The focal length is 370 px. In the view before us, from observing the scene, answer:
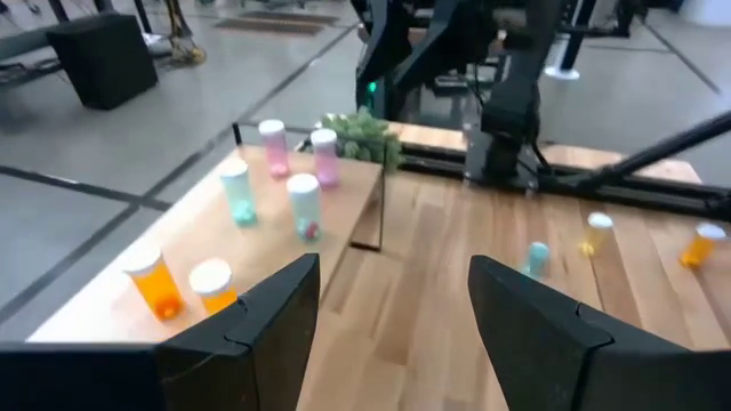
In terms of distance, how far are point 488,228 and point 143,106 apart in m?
3.050

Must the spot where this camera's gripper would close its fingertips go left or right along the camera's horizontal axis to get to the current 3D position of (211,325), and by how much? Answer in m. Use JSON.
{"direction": "left", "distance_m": 0.037}

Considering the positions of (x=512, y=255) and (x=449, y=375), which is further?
(x=512, y=255)

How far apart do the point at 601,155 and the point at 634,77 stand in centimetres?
321.3

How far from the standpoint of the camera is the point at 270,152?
417 millimetres

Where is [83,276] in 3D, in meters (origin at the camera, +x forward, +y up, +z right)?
(1.556, -0.291, -1.207)

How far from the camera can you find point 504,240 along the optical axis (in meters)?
0.551

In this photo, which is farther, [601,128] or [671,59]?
[671,59]

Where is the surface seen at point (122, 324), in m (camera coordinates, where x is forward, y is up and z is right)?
(0.281, -0.089, -0.188)

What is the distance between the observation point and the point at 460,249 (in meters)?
0.540

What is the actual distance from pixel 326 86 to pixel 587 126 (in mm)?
1978

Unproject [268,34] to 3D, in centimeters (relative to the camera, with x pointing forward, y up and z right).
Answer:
(416.9, 196.8, -112.0)

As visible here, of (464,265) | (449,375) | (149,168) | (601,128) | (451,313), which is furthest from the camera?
(601,128)

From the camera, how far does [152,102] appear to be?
286.3 centimetres

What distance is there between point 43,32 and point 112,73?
1.670ft

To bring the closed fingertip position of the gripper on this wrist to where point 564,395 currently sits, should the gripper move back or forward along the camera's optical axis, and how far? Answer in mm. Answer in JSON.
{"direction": "back", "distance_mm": 44}

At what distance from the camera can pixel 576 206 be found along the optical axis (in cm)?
61.0

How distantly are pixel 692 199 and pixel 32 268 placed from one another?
223.7 centimetres

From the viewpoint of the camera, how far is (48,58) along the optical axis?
280.3cm

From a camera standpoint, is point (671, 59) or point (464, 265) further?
point (671, 59)

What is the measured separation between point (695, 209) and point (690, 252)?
126 millimetres

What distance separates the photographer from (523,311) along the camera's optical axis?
0.078m

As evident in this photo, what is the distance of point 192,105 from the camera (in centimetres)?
281.1

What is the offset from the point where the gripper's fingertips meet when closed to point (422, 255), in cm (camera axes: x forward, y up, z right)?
(42.2, -4.8, 6.8)

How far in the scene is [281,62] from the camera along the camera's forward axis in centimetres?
350.3

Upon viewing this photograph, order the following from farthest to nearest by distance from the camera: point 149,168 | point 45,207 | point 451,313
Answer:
point 149,168, point 45,207, point 451,313

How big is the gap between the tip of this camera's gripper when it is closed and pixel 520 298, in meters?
0.038
